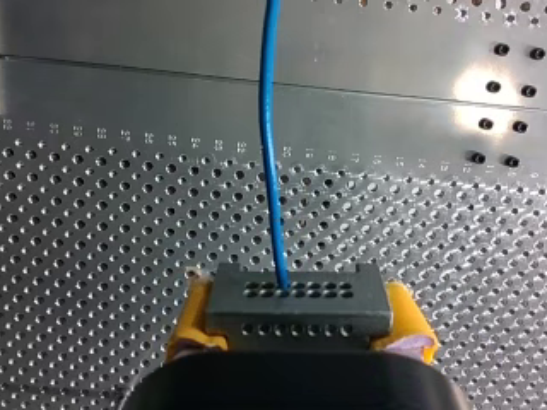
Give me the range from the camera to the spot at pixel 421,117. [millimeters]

~439 millimeters

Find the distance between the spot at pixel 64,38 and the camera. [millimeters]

~430 millimeters

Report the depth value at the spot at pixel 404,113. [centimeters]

~43.8 centimeters

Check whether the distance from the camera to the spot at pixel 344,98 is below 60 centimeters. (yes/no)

yes

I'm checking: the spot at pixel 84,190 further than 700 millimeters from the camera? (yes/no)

no

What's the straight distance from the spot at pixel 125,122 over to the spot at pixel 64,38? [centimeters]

~7.9 centimeters

